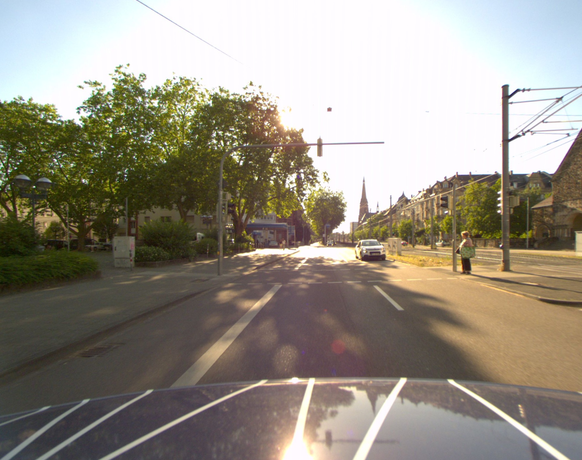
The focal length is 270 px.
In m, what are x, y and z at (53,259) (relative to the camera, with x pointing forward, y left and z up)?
(9.60, 7.79, -1.01)

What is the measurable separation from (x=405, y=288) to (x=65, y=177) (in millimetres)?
45930

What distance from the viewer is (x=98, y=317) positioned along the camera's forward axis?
5.85m

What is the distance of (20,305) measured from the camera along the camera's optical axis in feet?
22.8

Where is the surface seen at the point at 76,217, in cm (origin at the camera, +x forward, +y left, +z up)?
(4391, 3201, 171)

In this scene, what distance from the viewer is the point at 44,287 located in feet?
28.7

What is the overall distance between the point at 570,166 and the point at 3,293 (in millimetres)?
58209

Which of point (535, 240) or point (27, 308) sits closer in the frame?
point (27, 308)

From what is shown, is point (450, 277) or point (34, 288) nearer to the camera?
point (34, 288)

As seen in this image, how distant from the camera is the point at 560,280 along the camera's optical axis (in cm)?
843

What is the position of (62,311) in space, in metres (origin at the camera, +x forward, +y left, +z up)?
(6.29, 4.95, -1.81)

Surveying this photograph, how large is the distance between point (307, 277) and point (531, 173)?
95.2 meters

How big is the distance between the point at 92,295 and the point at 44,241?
3561 mm

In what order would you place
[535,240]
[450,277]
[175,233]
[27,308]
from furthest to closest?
[535,240] → [175,233] → [450,277] → [27,308]

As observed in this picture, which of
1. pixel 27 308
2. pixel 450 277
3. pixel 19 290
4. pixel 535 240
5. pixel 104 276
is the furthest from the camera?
pixel 535 240

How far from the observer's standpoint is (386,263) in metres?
16.5

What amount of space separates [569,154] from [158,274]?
55.0 m

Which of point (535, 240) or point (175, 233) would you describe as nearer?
point (175, 233)

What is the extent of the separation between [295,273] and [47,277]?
28.7 feet

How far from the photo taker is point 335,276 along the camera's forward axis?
11.8m

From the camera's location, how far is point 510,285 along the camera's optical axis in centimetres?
769

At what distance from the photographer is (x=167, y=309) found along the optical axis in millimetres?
6495

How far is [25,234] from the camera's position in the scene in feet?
30.3
